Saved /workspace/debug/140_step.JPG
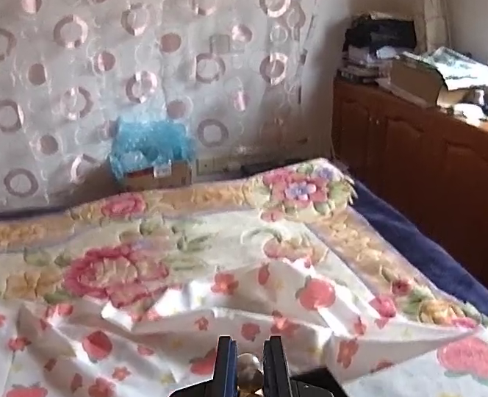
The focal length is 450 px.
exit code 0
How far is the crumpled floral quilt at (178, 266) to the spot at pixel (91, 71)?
118.1 centimeters or so.
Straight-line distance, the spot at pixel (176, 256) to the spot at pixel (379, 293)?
Roughly 52.1 centimeters in a straight line.
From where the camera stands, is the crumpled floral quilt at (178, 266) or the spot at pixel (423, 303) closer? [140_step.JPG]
Going with the spot at pixel (423, 303).
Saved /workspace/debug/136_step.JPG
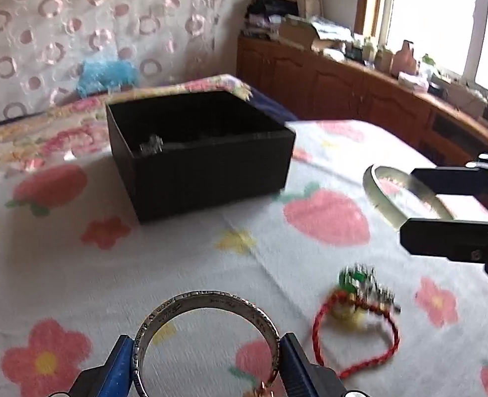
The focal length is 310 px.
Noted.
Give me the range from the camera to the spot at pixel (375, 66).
Around 162.8 centimeters.
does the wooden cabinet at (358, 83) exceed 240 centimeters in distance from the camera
No.
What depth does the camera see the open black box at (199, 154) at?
Depth: 20.1 centimeters.
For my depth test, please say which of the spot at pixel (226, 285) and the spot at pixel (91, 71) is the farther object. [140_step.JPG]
The spot at pixel (91, 71) lies farther out.
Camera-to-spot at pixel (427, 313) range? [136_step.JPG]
Looks like 17.7 centimeters.
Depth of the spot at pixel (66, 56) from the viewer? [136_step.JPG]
156.3 centimeters.
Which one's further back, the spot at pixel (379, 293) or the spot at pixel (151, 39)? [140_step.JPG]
The spot at pixel (151, 39), I'd say.
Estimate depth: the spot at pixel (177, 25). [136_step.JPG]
The camera is 182.5 centimeters from the spot at pixel (177, 25).
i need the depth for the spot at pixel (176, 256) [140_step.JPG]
Maybe 116.2 centimeters.
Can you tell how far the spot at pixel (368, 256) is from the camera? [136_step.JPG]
About 21.5 centimeters.
